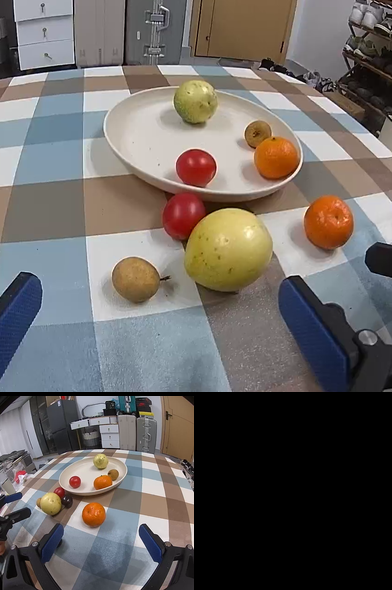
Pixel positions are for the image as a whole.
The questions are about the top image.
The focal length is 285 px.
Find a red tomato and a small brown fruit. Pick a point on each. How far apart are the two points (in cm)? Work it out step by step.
Red tomato: pixel (183, 215), depth ≈ 21.6 cm
Small brown fruit: pixel (136, 278), depth ≈ 17.3 cm
Gap across the image ≈ 5.0 cm
Depth gap = 21.6 - 17.3 = 4.3 cm
Total distance = sqrt(gap across the image^2 + depth gap^2) = sqrt(5.0^2 + 4.3^2) = 6.6 cm
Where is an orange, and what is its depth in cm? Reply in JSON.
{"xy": [328, 221], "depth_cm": 21.3}
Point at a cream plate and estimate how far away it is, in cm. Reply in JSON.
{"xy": [130, 134], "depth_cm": 33.5}
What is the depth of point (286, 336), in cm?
16.9
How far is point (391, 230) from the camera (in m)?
0.252
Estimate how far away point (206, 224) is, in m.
0.181
